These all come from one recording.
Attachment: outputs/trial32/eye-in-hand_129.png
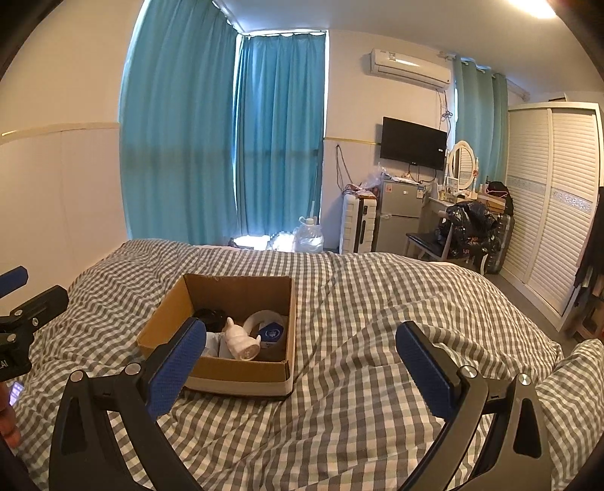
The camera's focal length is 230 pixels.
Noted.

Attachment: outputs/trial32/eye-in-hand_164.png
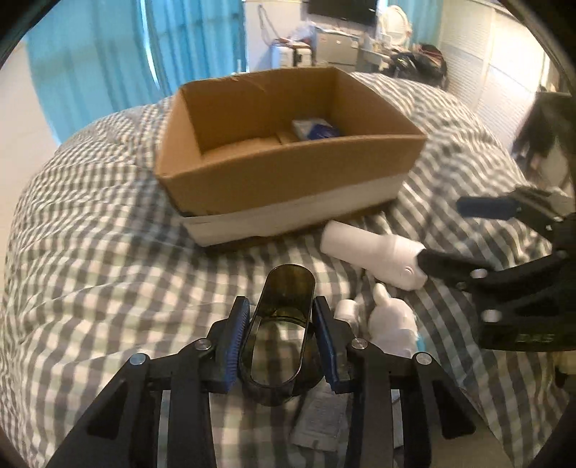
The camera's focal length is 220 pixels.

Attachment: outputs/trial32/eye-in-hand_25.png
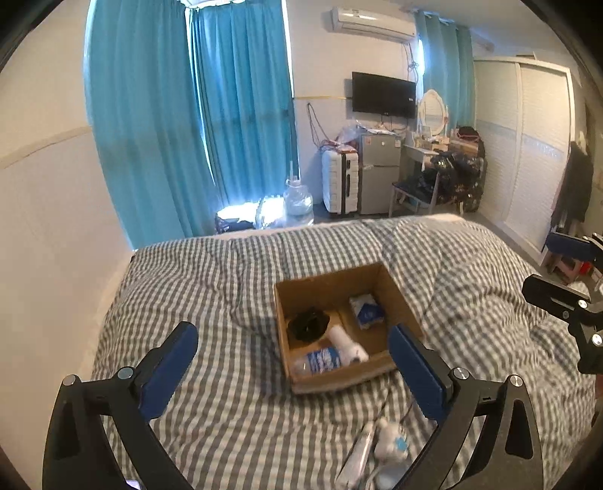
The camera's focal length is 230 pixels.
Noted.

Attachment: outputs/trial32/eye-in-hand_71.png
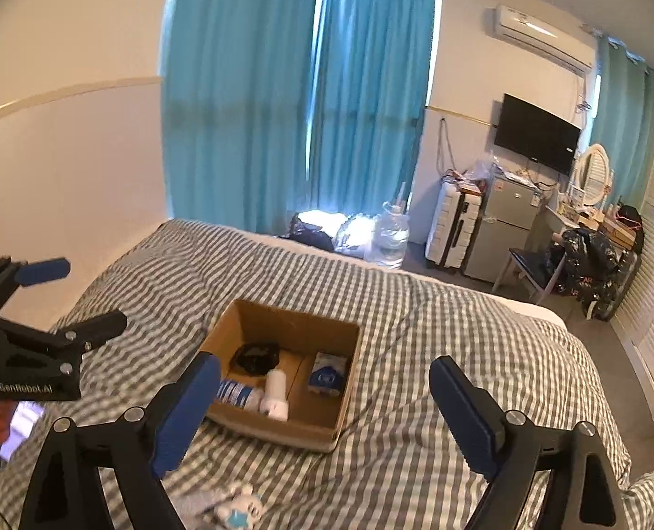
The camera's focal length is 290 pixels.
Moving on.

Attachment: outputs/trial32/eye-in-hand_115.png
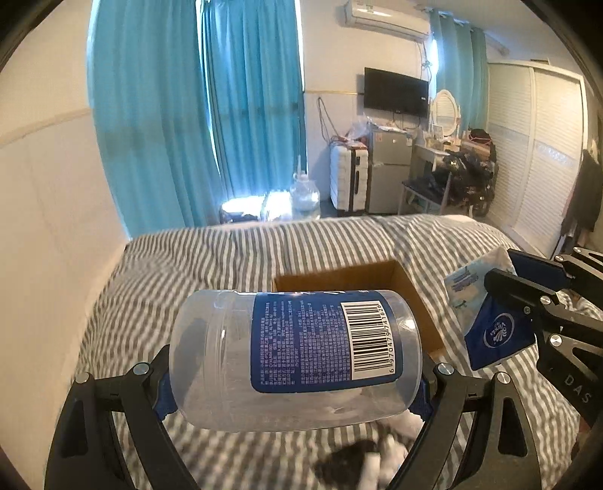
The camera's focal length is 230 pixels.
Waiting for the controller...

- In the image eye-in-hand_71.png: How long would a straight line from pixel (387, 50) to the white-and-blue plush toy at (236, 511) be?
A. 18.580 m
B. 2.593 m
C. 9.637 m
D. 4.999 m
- B
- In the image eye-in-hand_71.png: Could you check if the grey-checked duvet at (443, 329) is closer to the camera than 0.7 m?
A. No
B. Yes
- B
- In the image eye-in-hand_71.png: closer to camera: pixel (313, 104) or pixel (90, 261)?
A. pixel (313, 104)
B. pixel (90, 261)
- B
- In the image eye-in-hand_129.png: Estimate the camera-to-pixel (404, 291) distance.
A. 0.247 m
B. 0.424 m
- B
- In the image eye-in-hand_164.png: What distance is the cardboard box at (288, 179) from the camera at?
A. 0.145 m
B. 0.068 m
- A
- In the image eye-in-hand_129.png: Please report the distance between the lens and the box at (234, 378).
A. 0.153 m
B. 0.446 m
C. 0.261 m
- C
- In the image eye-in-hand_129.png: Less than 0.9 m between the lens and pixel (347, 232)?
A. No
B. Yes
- A
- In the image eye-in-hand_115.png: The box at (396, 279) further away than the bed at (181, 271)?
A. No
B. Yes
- A
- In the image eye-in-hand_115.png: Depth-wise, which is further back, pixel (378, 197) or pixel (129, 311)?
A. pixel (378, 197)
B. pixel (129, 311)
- A
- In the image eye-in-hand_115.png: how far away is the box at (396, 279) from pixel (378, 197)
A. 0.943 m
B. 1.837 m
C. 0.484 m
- B
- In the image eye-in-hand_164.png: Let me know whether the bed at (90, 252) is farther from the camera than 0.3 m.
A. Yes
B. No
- B
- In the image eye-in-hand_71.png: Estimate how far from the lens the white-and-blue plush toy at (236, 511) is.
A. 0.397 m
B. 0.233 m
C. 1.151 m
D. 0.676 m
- B
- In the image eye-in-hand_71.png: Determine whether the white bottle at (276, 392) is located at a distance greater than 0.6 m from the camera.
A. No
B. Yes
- A
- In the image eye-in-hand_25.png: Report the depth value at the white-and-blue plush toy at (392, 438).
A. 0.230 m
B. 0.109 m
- A
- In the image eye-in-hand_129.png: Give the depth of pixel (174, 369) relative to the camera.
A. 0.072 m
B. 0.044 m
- A
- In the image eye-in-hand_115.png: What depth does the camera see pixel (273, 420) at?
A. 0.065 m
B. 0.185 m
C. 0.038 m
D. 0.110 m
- A
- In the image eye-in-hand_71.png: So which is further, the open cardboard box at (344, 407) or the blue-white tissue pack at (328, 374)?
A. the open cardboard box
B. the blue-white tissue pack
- B
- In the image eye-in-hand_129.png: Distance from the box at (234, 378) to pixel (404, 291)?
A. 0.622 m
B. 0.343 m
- B
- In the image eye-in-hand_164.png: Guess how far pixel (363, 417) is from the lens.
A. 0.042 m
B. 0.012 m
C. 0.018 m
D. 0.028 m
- A
